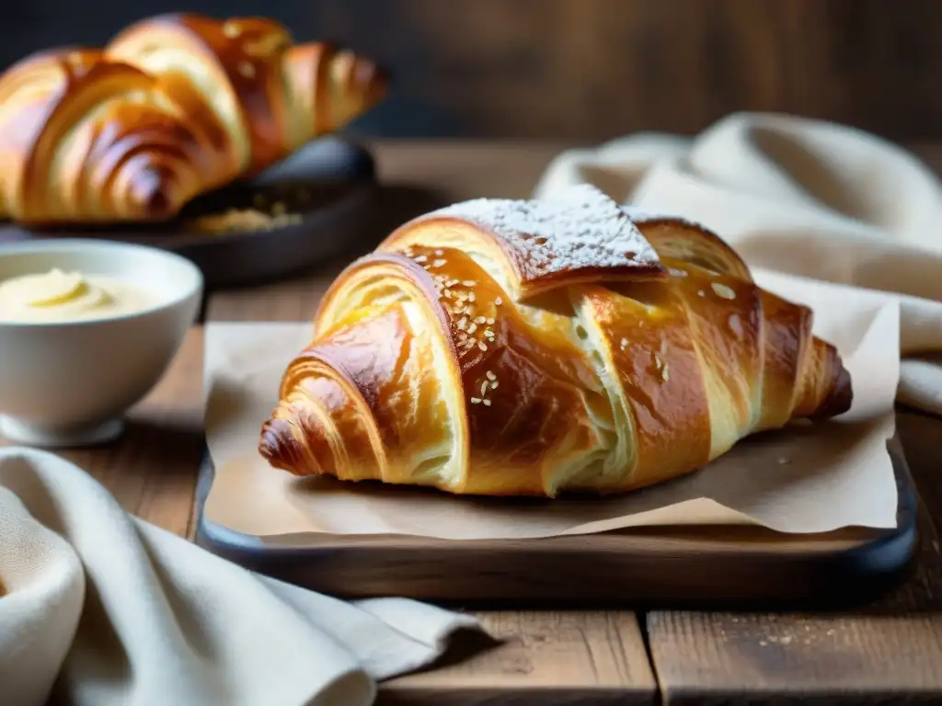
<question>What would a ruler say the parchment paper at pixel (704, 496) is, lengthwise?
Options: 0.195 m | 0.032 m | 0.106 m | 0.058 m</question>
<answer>0.195 m</answer>
